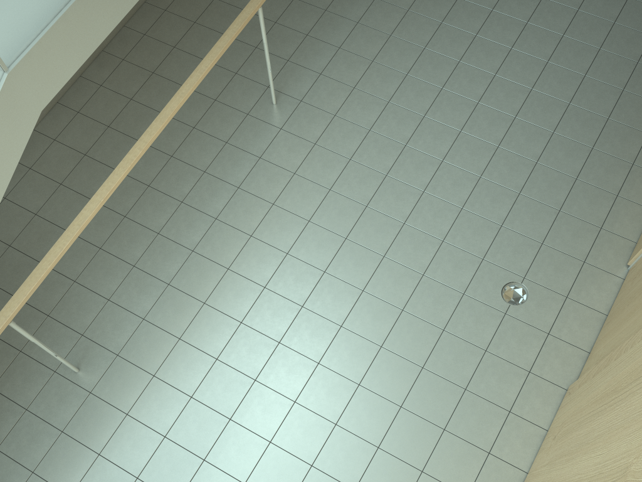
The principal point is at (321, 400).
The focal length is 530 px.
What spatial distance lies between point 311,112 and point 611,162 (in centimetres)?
239

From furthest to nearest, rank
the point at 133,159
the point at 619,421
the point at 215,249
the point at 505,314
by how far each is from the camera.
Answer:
1. the point at 215,249
2. the point at 505,314
3. the point at 133,159
4. the point at 619,421

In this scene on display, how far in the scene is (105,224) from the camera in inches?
163

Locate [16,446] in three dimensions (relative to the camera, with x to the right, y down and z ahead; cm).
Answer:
(-208, 31, 365)

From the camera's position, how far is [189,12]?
4764mm

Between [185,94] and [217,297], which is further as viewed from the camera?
[217,297]

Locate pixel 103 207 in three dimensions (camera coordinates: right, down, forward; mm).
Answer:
(-1715, -1519, 4192)

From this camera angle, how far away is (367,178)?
416 centimetres

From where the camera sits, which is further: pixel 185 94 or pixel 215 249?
pixel 215 249

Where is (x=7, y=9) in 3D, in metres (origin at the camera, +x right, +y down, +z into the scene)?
(-1.37, -1.71, 2.34)

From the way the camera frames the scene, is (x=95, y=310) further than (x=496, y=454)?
Yes

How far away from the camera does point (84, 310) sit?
3.93 metres

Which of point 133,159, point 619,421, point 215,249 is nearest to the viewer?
point 619,421

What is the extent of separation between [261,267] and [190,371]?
94 cm

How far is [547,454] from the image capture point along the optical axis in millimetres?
3192

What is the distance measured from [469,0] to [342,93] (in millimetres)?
1478

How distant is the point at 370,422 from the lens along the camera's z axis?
11.8ft

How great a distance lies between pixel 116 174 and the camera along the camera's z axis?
3.23 m

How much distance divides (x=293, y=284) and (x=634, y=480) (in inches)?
105

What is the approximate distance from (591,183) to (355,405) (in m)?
2.52

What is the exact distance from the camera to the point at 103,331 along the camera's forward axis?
3875mm

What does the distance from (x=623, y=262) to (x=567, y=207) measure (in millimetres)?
582

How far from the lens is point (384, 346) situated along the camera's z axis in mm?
3737
